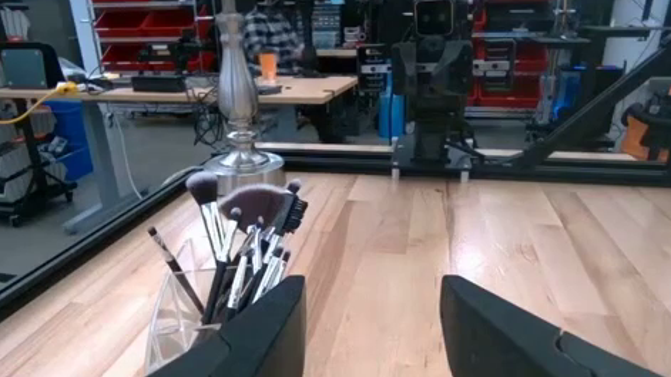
Prompt: Give the depth of point (650, 286) relative to the camera. Report lengths in millimetres. Return JSON.
Response: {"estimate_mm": 425}

Prompt: Check if point (382, 269) is closer to camera than the brush heads @ (248, 215). Return JSON.
Response: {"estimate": false}

Prompt: Is point (534, 50) at a shallower depth than point (14, 364)? Return JSON.
Response: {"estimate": false}

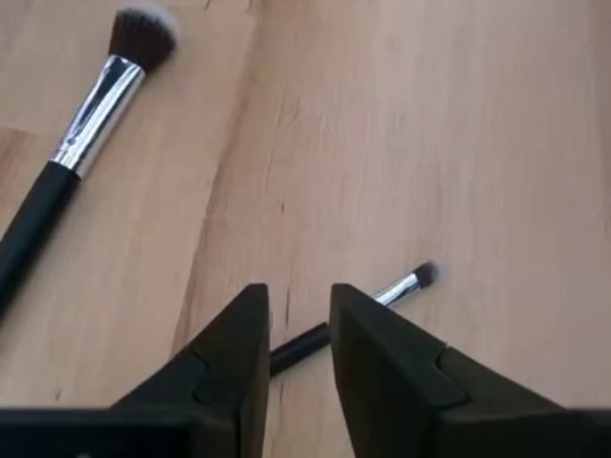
Prompt: Give the depth of the small thin brush @ (400, 290) relative to the camera. Report lengths in millimetres. Return JSON.
Response: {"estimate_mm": 156}

Prompt: Check if point (607, 53) is closer to camera than the larger fluffy-tipped brush @ (51, 194). Return JSON.
Response: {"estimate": false}

Prompt: Is point (552, 294) at a shallower depth than point (379, 366)? Return JSON.
Response: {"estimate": false}

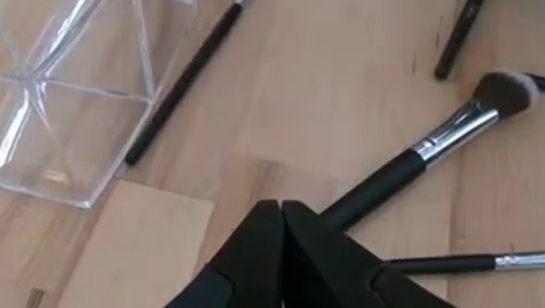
Prompt: Give the depth of the thin brush @ (190, 74) relative to the camera. Report lengths in millimetres. Return JSON.
Response: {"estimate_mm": 243}

Prompt: Is point (71, 154) at a shallower depth than point (480, 48)? Return JSON.
Response: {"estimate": true}

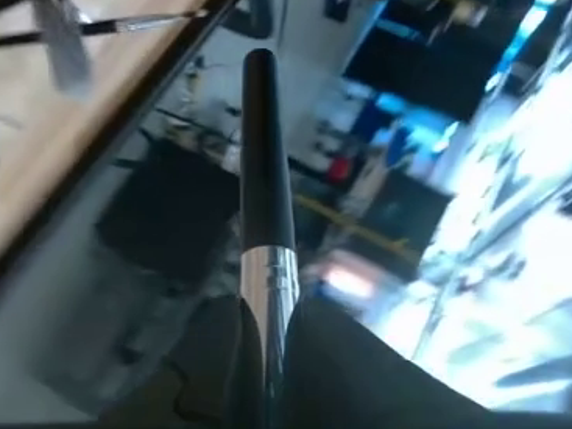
Prompt: Give the depth of point (60, 382) relative to the camera. Report lengths in millimetres. Return JSON.
Response: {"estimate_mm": 2319}

Prompt: Is the makeup brush @ (261, 292) at a shallower depth than point (571, 72)? Return JSON.
Response: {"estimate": true}

